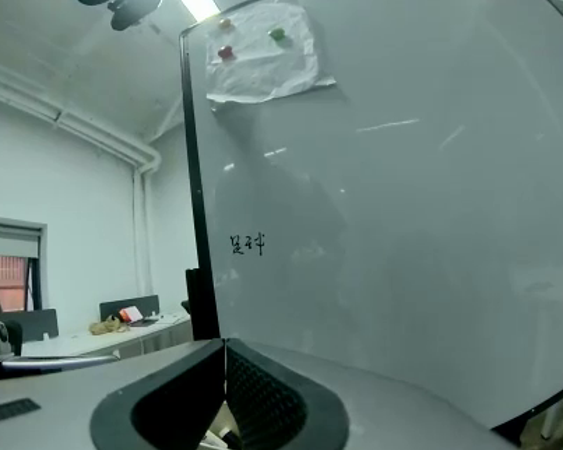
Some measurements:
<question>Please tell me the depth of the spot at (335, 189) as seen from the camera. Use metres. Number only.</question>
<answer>0.269</answer>
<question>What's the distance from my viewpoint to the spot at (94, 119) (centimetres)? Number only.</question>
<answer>154.4</answer>
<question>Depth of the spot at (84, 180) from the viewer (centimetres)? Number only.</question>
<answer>164.9</answer>
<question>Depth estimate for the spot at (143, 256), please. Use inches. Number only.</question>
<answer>86.0</answer>
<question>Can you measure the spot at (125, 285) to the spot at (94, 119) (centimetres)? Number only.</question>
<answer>188.2</answer>
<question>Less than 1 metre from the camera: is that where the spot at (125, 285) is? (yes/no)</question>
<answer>No</answer>
